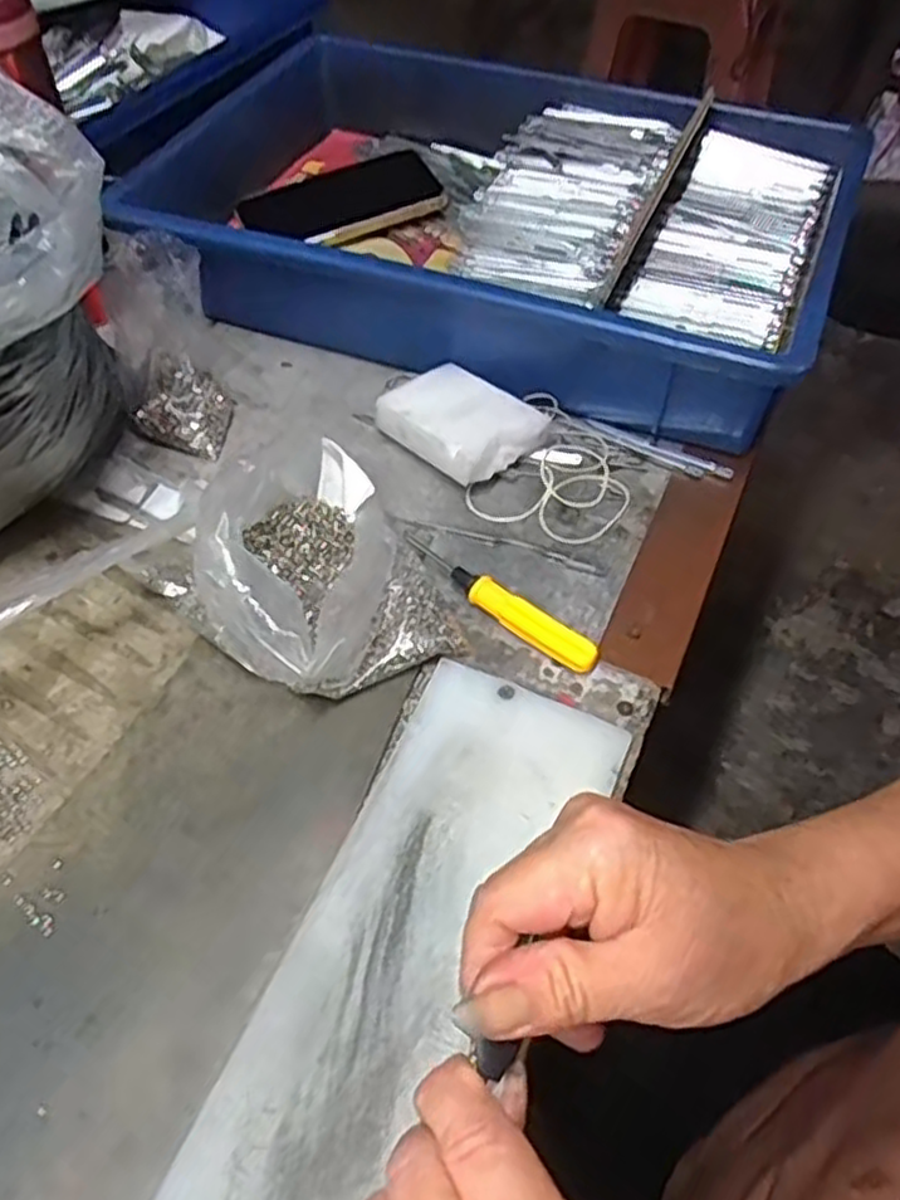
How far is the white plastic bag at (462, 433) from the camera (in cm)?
48.6
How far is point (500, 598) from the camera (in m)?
0.414
